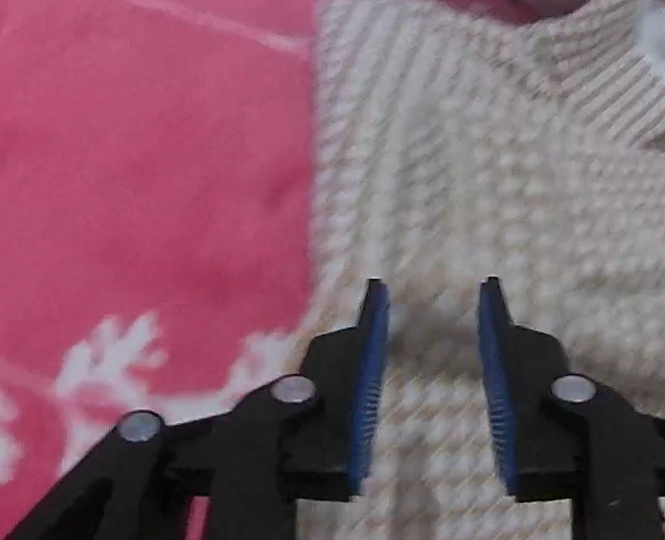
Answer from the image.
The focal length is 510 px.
(1) What's the depth to the spot at (618, 291)? A rough figure will do.
Solution: 20 cm
(2) Quick one: depth of the spot at (133, 235)? A rough figure will do.
Solution: 19 cm
(3) Which would the camera see as farther away: the spot at (587, 402) or the spot at (547, 508)?
Solution: the spot at (547, 508)
(4) The spot at (605, 53) or the spot at (426, 432), farther from camera?
Solution: the spot at (605, 53)
(5) how far away is the spot at (655, 135) from the camera in this shot
A rough figure will do.
Solution: 31 cm
(6) Estimate the distance that separates the spot at (133, 235) and the spot at (605, 53). A rough figure will do.
Solution: 33 cm
